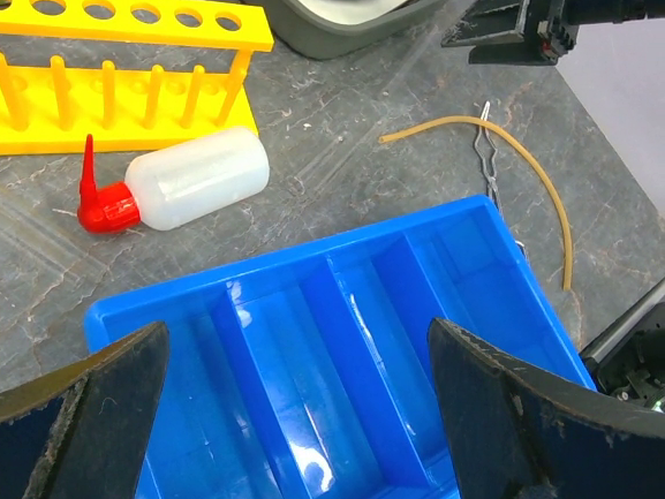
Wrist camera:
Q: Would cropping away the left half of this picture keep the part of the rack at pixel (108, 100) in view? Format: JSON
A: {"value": "no"}
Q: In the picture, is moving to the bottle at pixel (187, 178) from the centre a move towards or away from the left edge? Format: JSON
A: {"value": "towards"}
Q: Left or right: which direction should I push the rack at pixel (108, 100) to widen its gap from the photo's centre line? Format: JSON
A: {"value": "left"}
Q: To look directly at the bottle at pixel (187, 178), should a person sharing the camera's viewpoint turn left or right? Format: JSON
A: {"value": "left"}
